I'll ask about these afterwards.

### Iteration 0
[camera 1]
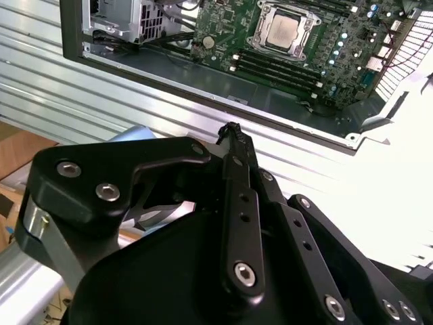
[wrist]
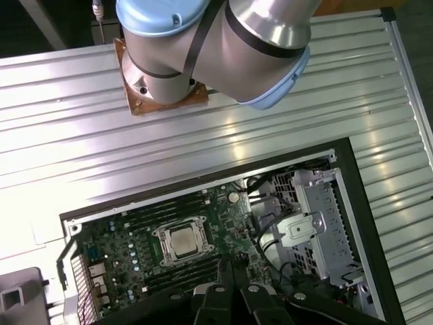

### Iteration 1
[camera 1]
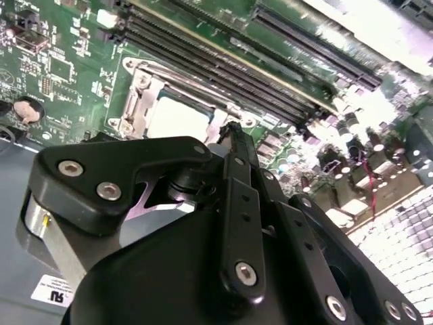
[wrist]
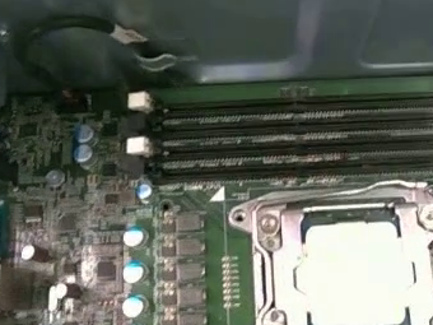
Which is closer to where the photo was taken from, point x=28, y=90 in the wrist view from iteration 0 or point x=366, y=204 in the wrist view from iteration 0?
Point x=366, y=204 in the wrist view from iteration 0 is closer to the camera.
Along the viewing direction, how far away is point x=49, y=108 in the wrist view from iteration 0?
50 cm or so.
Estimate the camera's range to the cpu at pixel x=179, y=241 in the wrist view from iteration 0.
About 49 cm from the camera.
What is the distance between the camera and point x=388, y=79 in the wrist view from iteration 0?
Looks like 66 cm.
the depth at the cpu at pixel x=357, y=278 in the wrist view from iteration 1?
I'd estimate 20 cm.
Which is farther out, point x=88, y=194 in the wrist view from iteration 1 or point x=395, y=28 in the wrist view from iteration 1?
That's point x=88, y=194 in the wrist view from iteration 1.
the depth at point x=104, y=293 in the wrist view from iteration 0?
I'd estimate 45 cm.
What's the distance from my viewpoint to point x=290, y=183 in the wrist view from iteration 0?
Point x=290, y=183 in the wrist view from iteration 0 sits about 49 cm away.
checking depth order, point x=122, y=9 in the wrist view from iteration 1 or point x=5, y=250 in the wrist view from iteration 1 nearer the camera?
Point x=122, y=9 in the wrist view from iteration 1 is nearer the lens.
